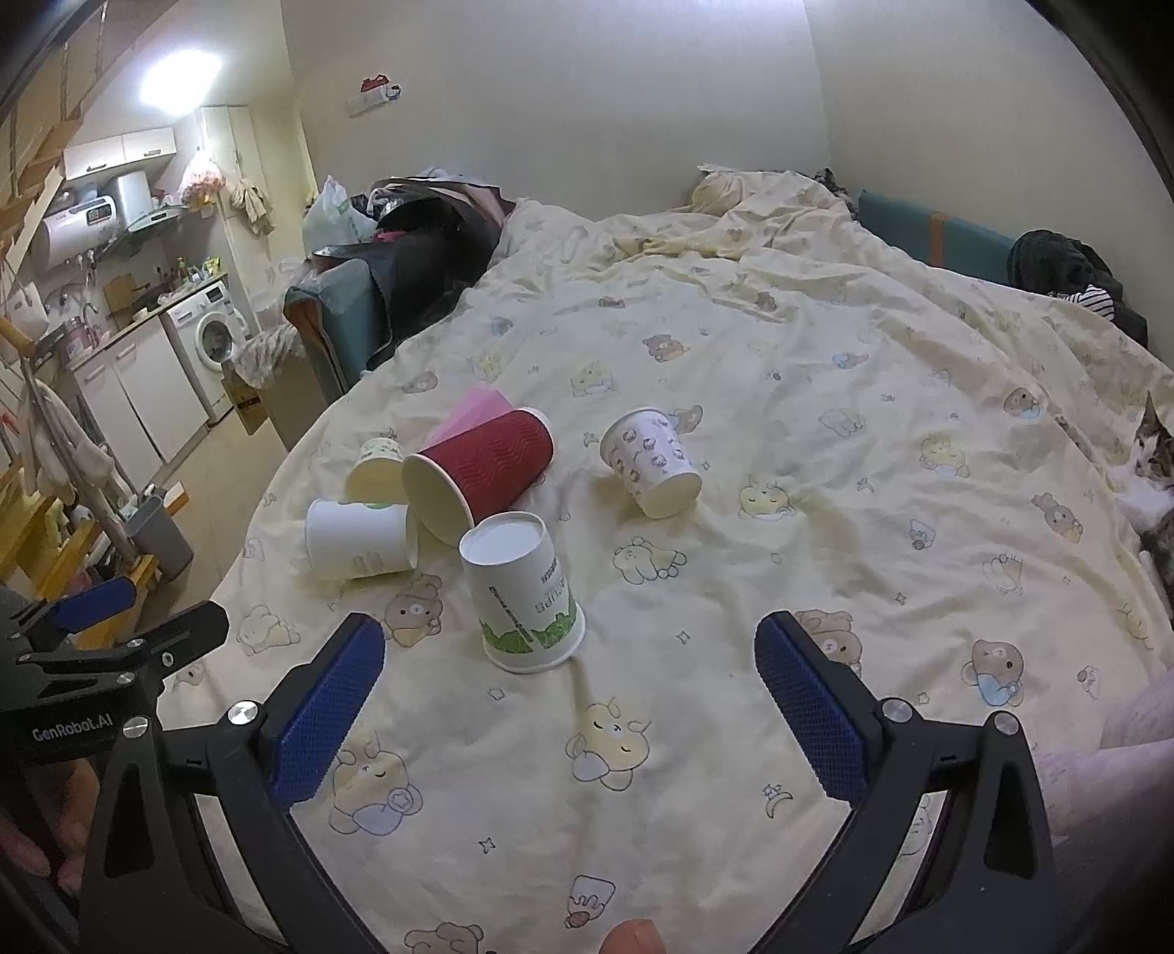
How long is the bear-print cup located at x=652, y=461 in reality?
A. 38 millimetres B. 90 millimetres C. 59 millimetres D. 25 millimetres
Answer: B.
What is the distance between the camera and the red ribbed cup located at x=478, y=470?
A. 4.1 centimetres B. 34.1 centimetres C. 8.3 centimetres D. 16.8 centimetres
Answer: B.
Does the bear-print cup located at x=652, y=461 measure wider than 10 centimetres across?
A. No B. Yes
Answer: A.
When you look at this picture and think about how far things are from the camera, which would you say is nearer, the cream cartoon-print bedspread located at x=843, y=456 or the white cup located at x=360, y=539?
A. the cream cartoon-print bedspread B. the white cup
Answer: B.
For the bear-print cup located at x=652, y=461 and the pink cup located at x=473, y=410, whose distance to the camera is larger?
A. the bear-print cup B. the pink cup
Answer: B.
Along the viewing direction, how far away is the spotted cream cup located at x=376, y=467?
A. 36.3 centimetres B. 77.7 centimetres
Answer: A.
